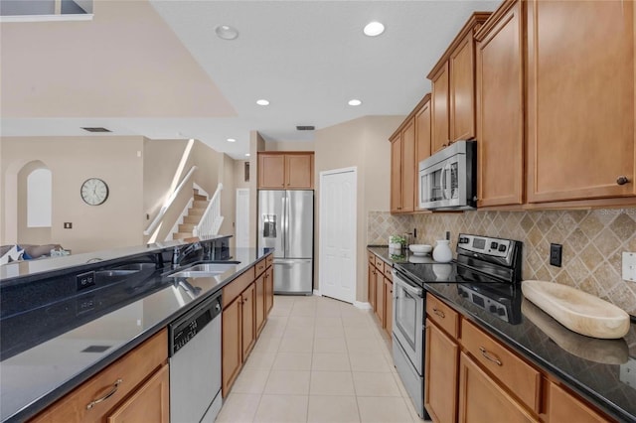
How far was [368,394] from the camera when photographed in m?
2.07

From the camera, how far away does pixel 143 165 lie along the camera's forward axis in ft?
17.9

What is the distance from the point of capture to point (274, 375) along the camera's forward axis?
90.0 inches

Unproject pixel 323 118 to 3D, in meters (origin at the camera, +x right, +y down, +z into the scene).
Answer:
(0.08, -1.42, 4.13)

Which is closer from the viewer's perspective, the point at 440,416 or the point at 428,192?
the point at 440,416

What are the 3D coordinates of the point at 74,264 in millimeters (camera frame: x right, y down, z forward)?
(-1306, 285, 1452)

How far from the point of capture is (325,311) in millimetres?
3842

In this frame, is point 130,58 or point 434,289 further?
point 130,58

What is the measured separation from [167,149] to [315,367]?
5.83 meters

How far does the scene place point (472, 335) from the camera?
4.10 ft

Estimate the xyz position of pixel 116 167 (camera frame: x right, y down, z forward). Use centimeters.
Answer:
(-402, -88, 542)

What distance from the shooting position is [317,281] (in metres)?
4.60

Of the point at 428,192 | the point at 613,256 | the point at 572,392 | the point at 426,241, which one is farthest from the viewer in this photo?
the point at 426,241

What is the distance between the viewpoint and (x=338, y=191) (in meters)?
4.32

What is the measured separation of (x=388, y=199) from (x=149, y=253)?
3048mm

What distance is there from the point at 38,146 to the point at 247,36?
6031mm

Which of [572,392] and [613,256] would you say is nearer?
[572,392]

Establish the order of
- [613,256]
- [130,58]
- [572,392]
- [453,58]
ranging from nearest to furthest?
[572,392]
[613,256]
[453,58]
[130,58]

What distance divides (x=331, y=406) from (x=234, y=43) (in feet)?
9.76

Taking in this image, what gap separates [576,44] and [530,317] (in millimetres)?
1095

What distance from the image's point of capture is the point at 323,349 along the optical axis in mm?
2756

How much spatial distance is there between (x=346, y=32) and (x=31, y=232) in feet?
25.6

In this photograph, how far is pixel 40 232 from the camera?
6113 millimetres
